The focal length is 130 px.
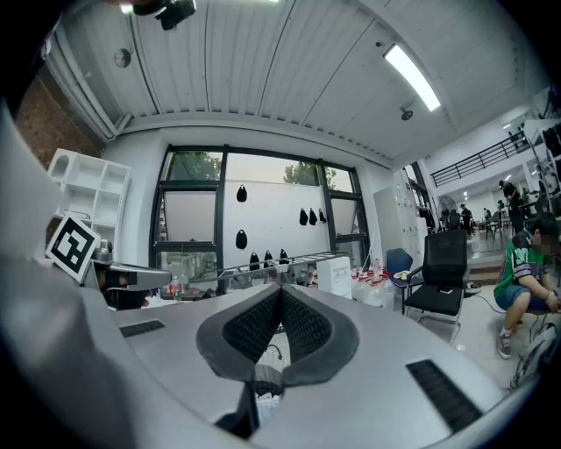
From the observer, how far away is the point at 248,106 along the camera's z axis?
1.493m

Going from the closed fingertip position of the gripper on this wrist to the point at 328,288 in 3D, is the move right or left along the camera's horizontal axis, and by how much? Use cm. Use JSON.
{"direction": "right", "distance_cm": 50.4}

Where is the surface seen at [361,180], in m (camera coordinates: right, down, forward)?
(1.643, -0.785, 2.466)

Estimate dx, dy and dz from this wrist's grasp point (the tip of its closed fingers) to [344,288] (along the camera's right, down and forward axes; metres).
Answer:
(0.693, 0.733, 1.192)

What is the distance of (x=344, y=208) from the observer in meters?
2.375

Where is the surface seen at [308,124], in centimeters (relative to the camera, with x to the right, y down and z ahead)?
(43.4, -150.8, 187.9)

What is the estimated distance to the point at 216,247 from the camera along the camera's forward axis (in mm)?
1500

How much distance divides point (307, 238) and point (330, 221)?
1.579 ft

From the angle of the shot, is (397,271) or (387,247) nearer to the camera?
(397,271)

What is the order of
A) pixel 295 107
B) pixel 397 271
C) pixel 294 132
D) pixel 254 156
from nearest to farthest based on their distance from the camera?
pixel 397 271 → pixel 295 107 → pixel 294 132 → pixel 254 156

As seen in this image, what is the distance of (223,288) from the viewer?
4.607ft

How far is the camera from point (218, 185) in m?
1.659

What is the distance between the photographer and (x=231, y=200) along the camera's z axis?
5.791ft

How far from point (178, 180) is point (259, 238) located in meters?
1.375

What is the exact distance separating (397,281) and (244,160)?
273.7cm

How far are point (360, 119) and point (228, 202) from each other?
2430mm

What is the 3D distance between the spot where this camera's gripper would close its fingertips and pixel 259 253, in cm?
170.6

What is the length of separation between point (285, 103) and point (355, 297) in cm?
275.9

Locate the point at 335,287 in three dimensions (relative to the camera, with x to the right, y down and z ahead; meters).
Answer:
(0.565, 0.736, 1.269)

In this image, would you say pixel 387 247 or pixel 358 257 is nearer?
pixel 387 247

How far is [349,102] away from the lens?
4.588 feet

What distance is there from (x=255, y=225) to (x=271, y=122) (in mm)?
1537

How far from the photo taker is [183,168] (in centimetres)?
167.0

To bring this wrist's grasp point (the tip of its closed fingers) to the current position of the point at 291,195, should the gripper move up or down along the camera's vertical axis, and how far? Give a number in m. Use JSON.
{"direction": "up", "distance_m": 0.399}

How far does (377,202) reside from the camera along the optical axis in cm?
212.2

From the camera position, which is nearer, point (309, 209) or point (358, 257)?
point (309, 209)

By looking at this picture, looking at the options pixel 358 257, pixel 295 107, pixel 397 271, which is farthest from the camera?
pixel 358 257
